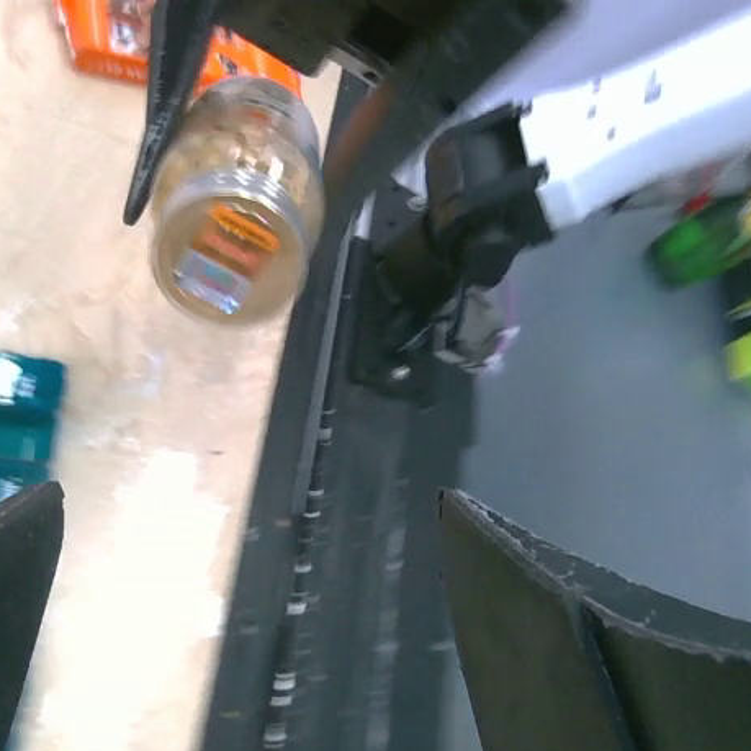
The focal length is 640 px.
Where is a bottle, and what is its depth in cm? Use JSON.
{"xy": [236, 197], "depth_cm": 15.1}
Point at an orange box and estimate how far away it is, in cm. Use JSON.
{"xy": [105, 31], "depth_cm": 43.0}
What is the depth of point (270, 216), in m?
0.154
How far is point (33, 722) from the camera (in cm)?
29.2
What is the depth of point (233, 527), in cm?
37.2
